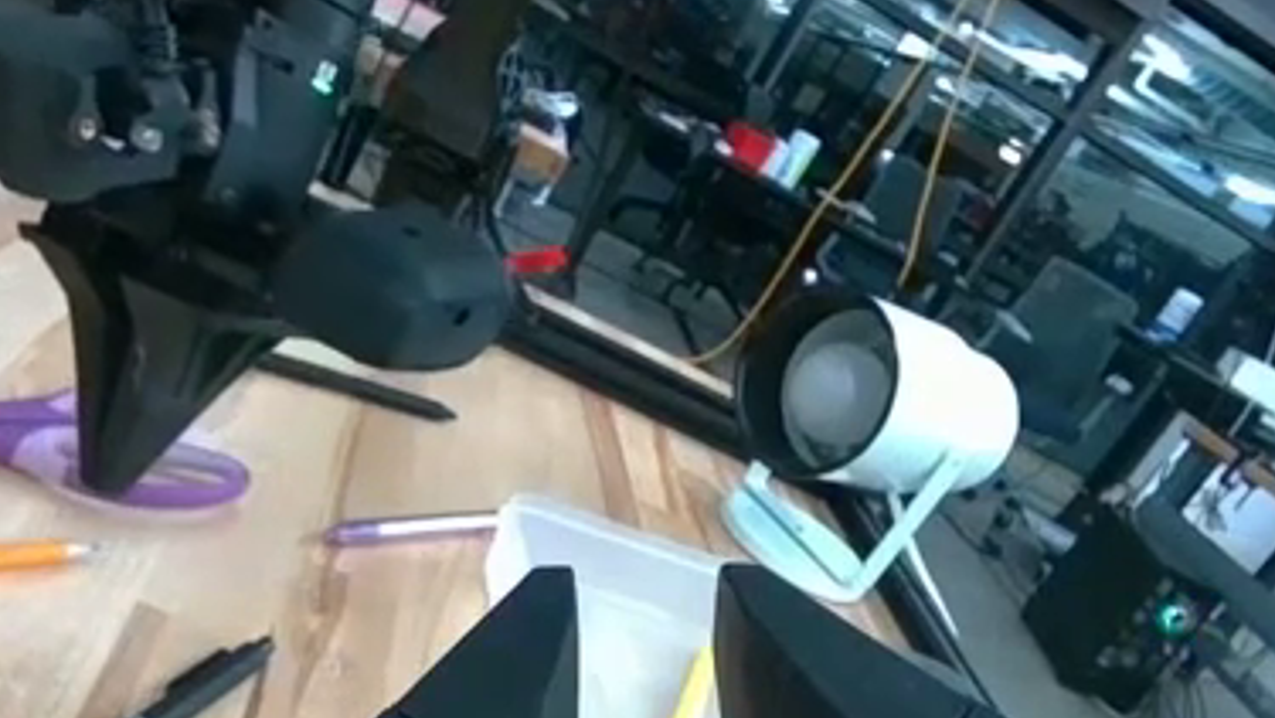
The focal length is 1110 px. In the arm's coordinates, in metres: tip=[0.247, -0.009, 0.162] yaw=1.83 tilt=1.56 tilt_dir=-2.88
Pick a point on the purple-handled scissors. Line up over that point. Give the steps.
Purple-handled scissors: pixel (8, 430)
Where the gripper would land: below the image
Error right in the image: about -0.152 m
Error up in the image: about 0.264 m
Image right, in the arm's axes = (cos(yaw), sin(yaw)) = (cos(1.83), sin(1.83)) = (-0.256, 0.967)
Image up, in the arm's axes = (-sin(yaw), cos(yaw)) = (-0.967, -0.256)
Move = error right * image right + error up * image up = -0.152 * (-0.256, 0.967) + 0.264 * (-0.967, -0.256) = (-0.216, -0.215) m
Goal = tip + move = (0.247, -0.009) + (-0.216, -0.215) = (0.031, -0.224) m
Length of the move = sqrt((-0.216)^2 + (-0.215)^2) = 0.305 m
Lined up before the move (within 0.02 m)? 0.305 >= 0.02, so no
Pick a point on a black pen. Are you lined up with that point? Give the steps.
Black pen: pixel (212, 678)
Where the gripper would land: below the image
Error right in the image: about -0.050 m
Error up in the image: about 0.187 m
Image right, in the arm's axes = (cos(yaw), sin(yaw)) = (cos(1.83), sin(1.83)) = (-0.256, 0.967)
Image up, in the arm's axes = (-sin(yaw), cos(yaw)) = (-0.967, -0.256)
Move = error right * image right + error up * image up = -0.050 * (-0.256, 0.967) + 0.187 * (-0.967, -0.256) = (-0.168, -0.096) m
Goal = tip + move = (0.247, -0.009) + (-0.168, -0.096) = (0.079, -0.105) m
Length of the move = sqrt((-0.168)^2 + (-0.096)^2) = 0.193 m
Lined up (within 0.02 m)? 0.193 >= 0.02, so no
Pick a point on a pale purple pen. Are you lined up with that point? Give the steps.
Pale purple pen: pixel (423, 525)
Where the gripper would land: below the image
Error right in the image: about -0.001 m
Error up in the image: about 0.344 m
Image right, in the arm's axes = (cos(yaw), sin(yaw)) = (cos(1.83), sin(1.83)) = (-0.256, 0.967)
Image up, in the arm's axes = (-sin(yaw), cos(yaw)) = (-0.967, -0.256)
Move = error right * image right + error up * image up = -0.001 * (-0.256, 0.967) + 0.344 * (-0.967, -0.256) = (-0.332, -0.089) m
Goal = tip + move = (0.247, -0.009) + (-0.332, -0.089) = (-0.085, -0.098) m
Length of the move = sqrt((-0.332)^2 + (-0.089)^2) = 0.344 m
Lined up (within 0.02 m)? 0.344 >= 0.02, so no
